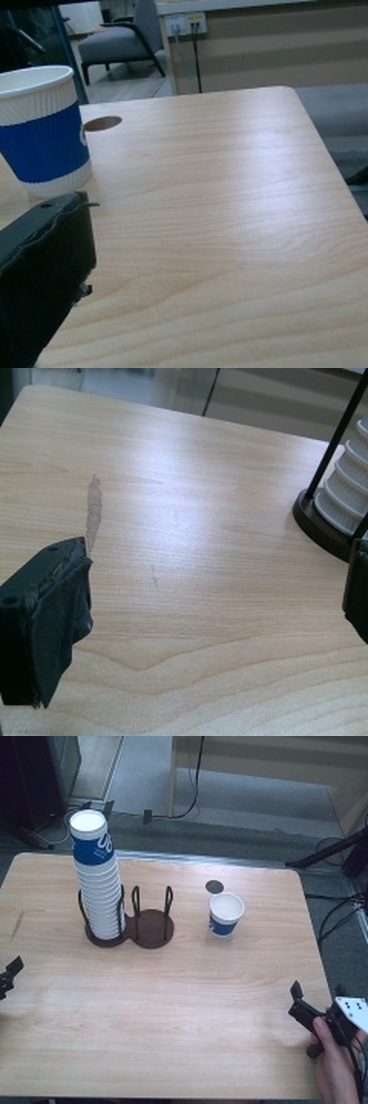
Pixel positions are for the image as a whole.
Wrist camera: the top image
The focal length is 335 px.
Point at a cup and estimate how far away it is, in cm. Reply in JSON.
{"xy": [31, 128], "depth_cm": 24.1}
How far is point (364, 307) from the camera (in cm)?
16.4
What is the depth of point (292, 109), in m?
0.397
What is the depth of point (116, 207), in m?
0.257
